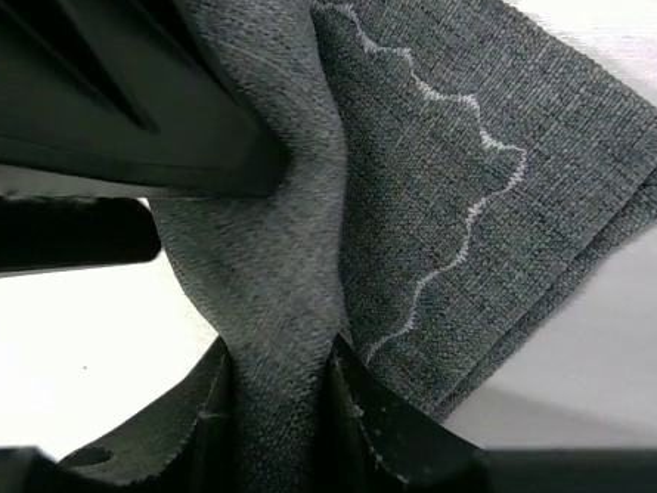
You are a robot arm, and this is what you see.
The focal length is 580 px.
The spot at (536,61) is less than 18 centimetres from camera, true? Return a boolean. Answer: True
Which is at less depth: the spot at (55,446) or the spot at (493,360)? Answer: The spot at (493,360), by the look of it.
Give the depth of the spot at (614,235) relative to the camera. Answer: Its depth is about 12.7 centimetres.
How far is the spot at (424,37) from me, looking through this camera? Answer: Estimated at 13.6 centimetres.
Range to the spot at (74,260)? Answer: Around 13.7 centimetres.
